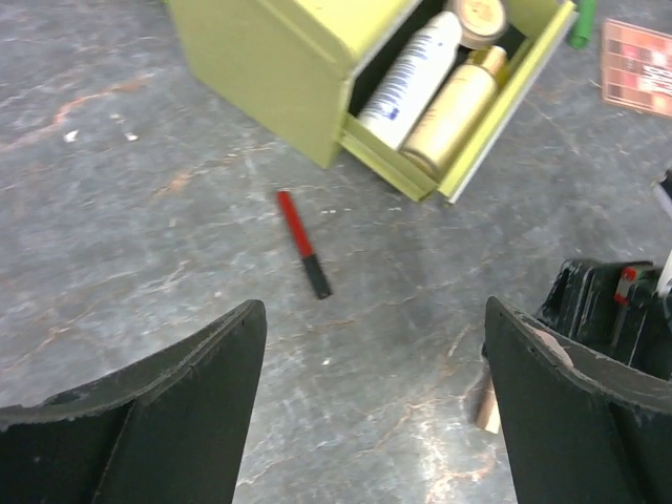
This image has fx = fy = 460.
**Question:** Going from the bottom of the image toward the top, which do you get to later: the white bottle at (390, 114) or the red-black pencil at (302, 244)?
**Answer:** the white bottle

**Question:** If the image is read out row by row starting from the top, is the red-black pencil at (302, 244) reached before the white bottle at (390, 114)?
**Answer:** no

